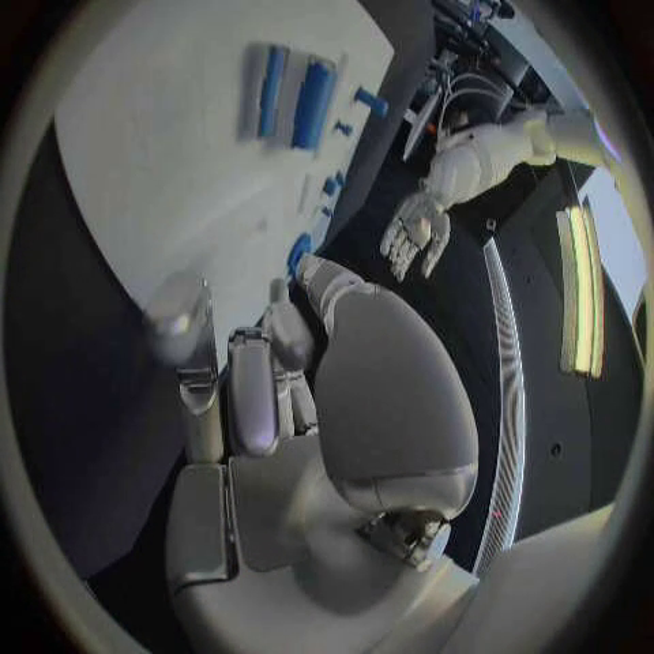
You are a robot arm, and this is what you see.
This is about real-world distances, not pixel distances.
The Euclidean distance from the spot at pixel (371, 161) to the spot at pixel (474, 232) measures two thousand six hundred eighty-two millimetres.
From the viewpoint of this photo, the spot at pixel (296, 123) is one hundred eight millimetres away.
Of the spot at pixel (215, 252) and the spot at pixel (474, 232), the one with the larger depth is the spot at pixel (474, 232).
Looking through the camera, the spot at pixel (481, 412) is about one thousand sixty-eight millimetres away.
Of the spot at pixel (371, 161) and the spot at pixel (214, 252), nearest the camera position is the spot at pixel (214, 252).
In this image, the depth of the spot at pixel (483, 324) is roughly one thousand four hundred millimetres.
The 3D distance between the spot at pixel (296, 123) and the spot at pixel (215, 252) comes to one hundred ten millimetres.
